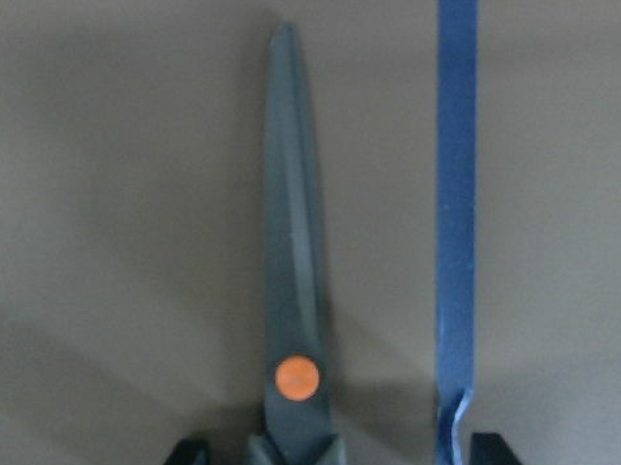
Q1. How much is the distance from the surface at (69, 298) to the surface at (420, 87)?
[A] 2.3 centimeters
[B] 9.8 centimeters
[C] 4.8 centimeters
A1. B

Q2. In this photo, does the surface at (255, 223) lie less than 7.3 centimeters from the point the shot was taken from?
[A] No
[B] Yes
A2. A

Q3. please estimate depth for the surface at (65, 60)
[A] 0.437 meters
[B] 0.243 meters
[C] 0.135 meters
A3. C

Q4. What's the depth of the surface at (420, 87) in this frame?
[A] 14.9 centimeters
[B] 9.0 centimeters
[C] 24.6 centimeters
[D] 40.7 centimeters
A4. A

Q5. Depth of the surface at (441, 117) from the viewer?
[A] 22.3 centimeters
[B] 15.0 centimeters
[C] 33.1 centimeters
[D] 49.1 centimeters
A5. B

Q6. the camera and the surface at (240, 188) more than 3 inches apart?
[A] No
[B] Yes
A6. B

